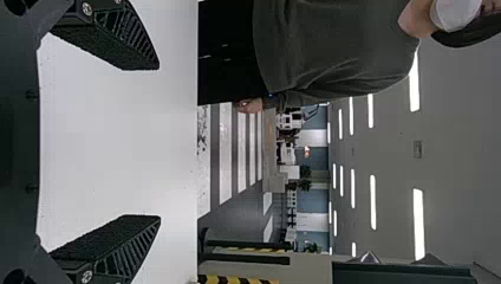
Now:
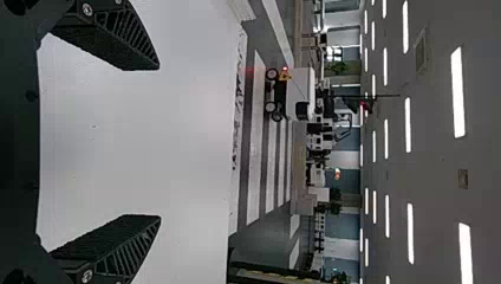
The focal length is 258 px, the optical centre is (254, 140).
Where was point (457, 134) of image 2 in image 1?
[413, 108]
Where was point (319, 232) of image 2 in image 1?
[291, 208]
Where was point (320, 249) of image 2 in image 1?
[293, 224]
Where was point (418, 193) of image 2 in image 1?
[380, 165]
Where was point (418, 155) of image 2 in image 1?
[380, 130]
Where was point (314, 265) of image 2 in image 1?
[288, 239]
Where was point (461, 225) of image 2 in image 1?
[415, 191]
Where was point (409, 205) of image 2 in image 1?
[372, 177]
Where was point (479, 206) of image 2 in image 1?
[430, 173]
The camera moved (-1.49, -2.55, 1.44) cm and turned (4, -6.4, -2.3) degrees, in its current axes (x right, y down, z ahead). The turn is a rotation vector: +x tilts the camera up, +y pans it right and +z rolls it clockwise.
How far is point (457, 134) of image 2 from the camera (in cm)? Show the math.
Match in image 1: (413, 108)
Lens distortion: small
With the camera's turn undone = (413, 108) rotated by (-4, 6.4, 2.3) degrees = (456, 132)
Parallax in y = 132 - 134 = -2 px, too small to triangulate
Depth by eye ~ 354.9 cm
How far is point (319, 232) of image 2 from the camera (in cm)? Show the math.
Match in image 1: (291, 208)
Lens distortion: small
With the camera's turn undone = (291, 208) rotated by (-4, 6.4, 2.3) degrees = (319, 232)
Parallax in x = 319 - 319 = 0 px, too small to triangulate
Depth by eye ~ 1272.6 cm
